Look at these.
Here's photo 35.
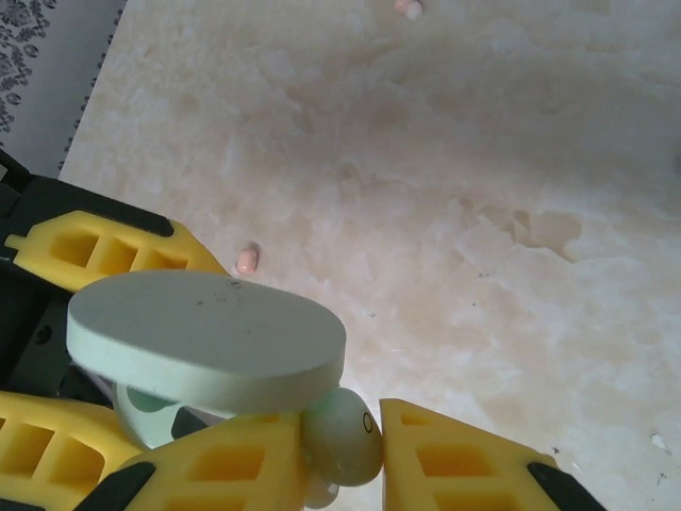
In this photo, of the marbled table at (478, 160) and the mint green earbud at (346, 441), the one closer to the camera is the mint green earbud.
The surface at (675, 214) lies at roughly 9.1 inches from the camera.
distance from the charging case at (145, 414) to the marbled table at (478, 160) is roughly 9.9 inches
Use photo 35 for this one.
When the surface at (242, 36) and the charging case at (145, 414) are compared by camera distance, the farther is the surface at (242, 36).
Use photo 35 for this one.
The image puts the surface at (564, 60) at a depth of 10.4 inches.
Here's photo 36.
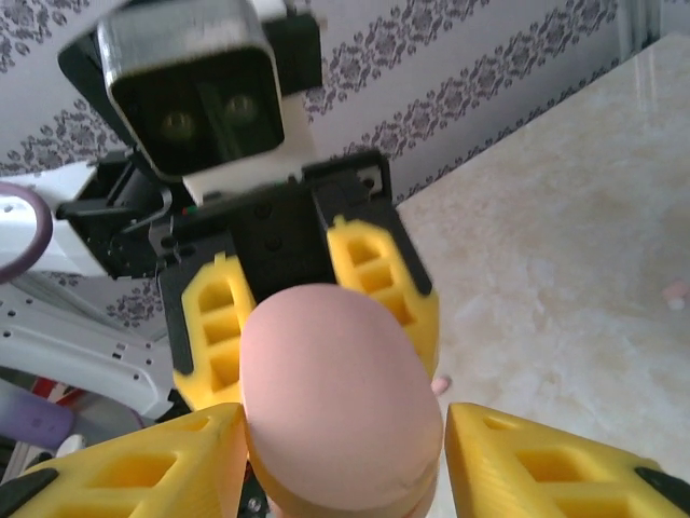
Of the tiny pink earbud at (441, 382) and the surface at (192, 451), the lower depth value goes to the surface at (192, 451).
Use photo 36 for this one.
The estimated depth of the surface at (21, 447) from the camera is 31.3 inches.
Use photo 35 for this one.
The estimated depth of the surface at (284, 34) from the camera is 14.5 inches.
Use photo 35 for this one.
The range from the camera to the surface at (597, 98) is 10.0 inches.
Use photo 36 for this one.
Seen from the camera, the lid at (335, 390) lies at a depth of 3.4 inches.
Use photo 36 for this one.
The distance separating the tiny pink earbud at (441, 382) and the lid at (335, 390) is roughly 15.3 inches.
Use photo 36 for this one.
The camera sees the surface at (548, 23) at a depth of 25.2 inches.
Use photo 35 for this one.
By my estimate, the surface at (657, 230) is 9.2 inches from the camera.
